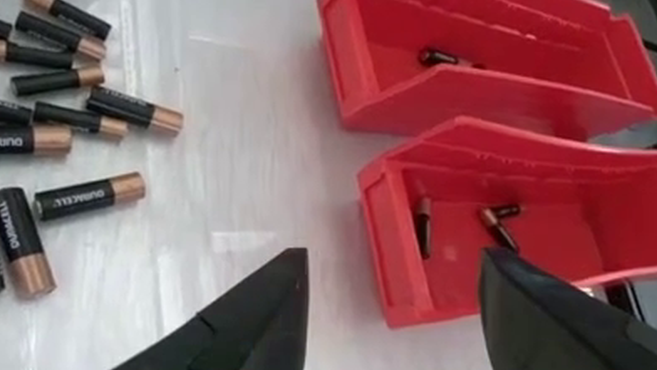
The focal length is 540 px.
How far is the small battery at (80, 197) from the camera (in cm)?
24.1
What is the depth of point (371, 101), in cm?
32.7
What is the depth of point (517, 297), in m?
0.087
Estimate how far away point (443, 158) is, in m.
0.327
